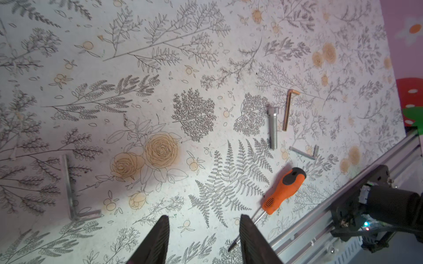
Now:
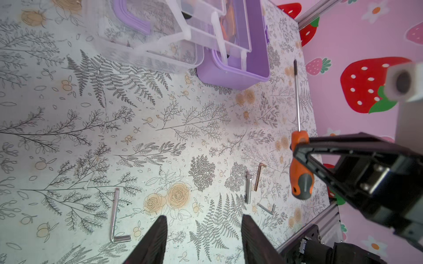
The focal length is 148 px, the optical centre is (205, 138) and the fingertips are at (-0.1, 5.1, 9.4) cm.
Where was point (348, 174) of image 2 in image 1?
out of view
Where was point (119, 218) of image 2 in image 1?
[78, 191]
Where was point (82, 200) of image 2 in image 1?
[14, 174]
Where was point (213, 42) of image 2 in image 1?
out of view
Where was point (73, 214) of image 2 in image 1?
[7, 193]
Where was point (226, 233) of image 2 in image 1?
[245, 191]
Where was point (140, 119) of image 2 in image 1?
[72, 46]
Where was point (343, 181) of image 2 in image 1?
out of view
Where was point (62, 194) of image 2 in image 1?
out of view
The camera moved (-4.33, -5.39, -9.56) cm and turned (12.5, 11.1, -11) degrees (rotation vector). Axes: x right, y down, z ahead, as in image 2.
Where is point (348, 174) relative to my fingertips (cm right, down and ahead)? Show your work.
In image 1: out of view, so can't triangulate
Depth: about 16.2 cm
Right of the camera: about 15.7 cm
Down from the camera: about 3.6 cm
From the fingertips = (right, down, depth) - fingertips = (15.7, 3.6, 16.2) - (-0.1, 5.1, 9.4) = (15.8, -1.5, 6.8) cm
If I closed now, would that point be between the fingertips? no
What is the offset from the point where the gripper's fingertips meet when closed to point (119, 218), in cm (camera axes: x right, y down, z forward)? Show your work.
In image 1: (78, 191)
Lens distortion: small
With the camera's turn undone = (78, 191) rotated by (-12.5, -11.1, 11) degrees = (-18, 211)
Shift in x = -18 - 119 = -137 px
Pixels from centre = -18 - 205 = -223 px
Depth = (focal length * move right - pixels from centre * move ahead) / shift = (148 * (-4.33) - (-223) * (-9.56)) / (-137) = (-640.84 - 2131.88) / (-137) = -2772.72 / (-137) = 20.2 cm
Right of the camera: about -11.7 cm
Down from the camera: about 10.2 cm
From the fingertips = (right, down, depth) - fingertips = (-11.7, 10.2, 20.2) - (-0.1, 5.1, 9.4) = (-11.6, 5.1, 10.8) cm
If I closed now, would that point be between the fingertips? no
